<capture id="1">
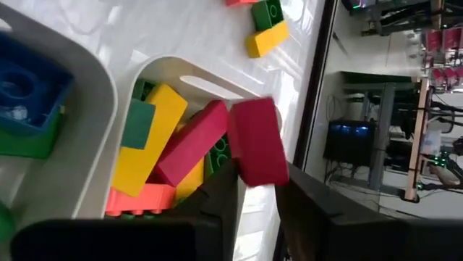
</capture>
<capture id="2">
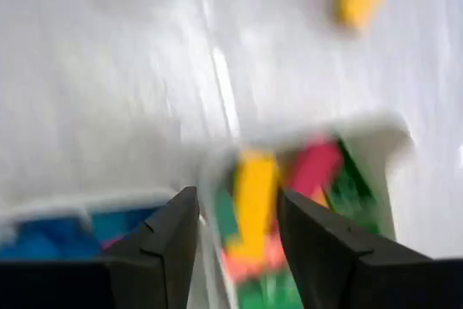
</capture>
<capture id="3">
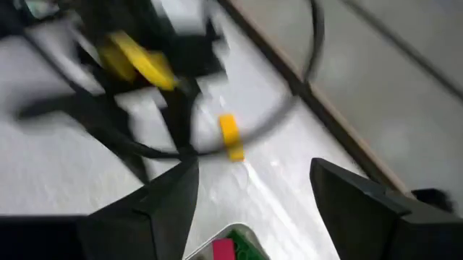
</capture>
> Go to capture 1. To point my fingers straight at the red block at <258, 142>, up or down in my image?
up
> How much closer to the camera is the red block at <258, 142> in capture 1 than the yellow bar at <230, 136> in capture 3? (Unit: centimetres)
29.8 cm
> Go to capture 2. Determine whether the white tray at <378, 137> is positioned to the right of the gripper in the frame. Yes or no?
yes
